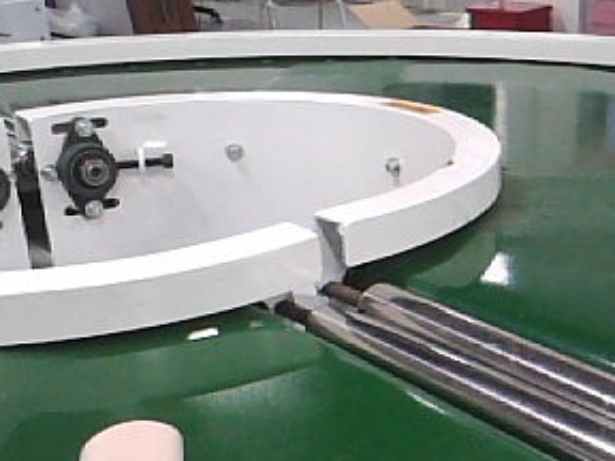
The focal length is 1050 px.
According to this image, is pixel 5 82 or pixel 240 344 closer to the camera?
pixel 240 344

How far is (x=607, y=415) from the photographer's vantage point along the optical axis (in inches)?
20.13

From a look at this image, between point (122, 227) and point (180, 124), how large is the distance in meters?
0.129

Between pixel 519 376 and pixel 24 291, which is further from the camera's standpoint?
pixel 24 291

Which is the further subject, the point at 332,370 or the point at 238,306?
the point at 238,306

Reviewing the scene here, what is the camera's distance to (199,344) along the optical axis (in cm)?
62.7

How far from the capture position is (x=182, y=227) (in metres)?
1.197

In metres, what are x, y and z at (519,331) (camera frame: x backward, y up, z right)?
(-0.622, -0.061, 0.127)

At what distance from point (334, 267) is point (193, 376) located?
0.152 m

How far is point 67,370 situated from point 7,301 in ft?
0.182

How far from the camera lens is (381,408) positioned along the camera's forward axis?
0.536m

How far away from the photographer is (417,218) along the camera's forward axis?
0.744 metres

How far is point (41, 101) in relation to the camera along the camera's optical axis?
1.460 metres

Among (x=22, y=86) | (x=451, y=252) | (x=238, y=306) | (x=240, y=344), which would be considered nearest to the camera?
(x=240, y=344)

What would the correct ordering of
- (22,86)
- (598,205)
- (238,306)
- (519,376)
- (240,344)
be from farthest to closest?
1. (22,86)
2. (598,205)
3. (238,306)
4. (240,344)
5. (519,376)

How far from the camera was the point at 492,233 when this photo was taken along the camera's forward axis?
2.627 feet

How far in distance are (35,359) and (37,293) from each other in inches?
1.49

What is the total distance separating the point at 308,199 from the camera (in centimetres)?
115.8

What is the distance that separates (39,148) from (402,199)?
0.514 metres

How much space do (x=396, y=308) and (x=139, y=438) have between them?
288mm

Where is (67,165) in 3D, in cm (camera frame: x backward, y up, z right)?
(-114.0, 6.7, -24.6)

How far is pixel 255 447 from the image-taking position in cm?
50.8

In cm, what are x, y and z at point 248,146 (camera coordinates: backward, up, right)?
(-118.1, 9.3, -6.3)
